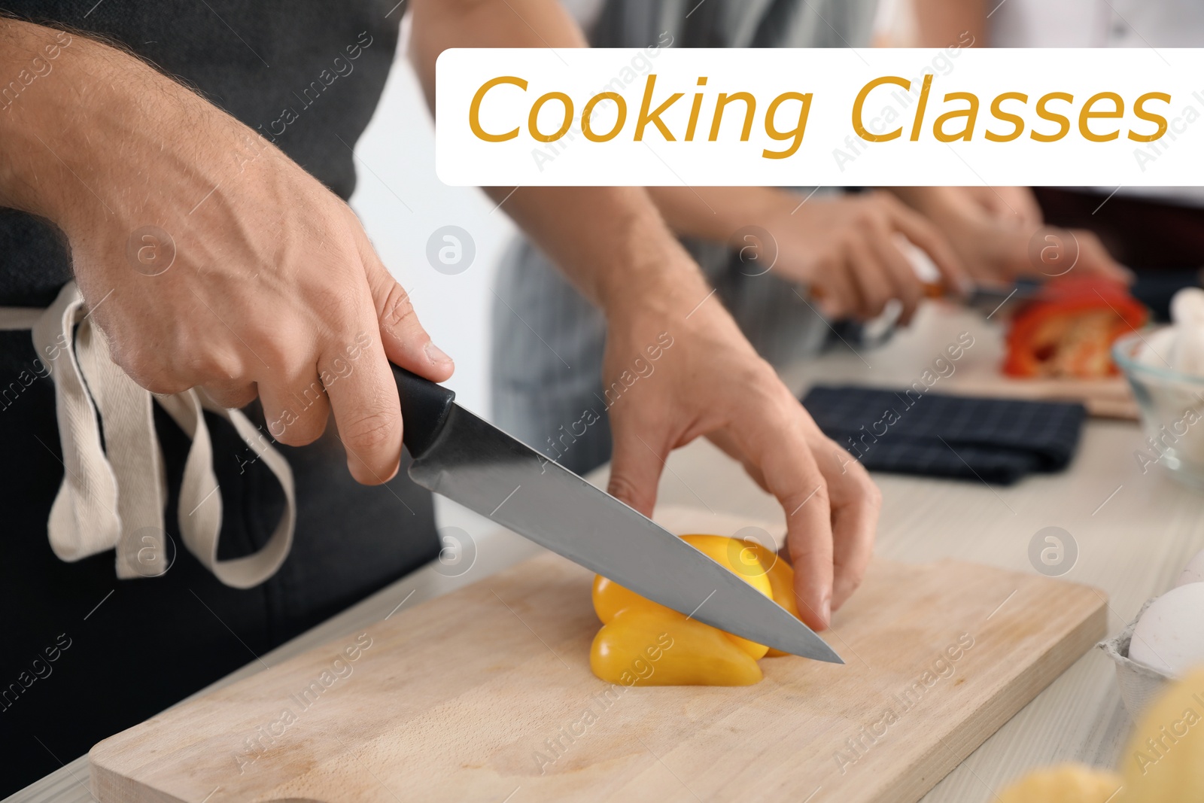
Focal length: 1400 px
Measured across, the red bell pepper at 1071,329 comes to 77 mm.
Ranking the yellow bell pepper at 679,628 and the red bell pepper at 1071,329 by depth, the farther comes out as the red bell pepper.
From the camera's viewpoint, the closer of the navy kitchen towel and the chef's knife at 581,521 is the chef's knife.
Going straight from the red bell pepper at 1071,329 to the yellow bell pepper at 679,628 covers 577 mm.
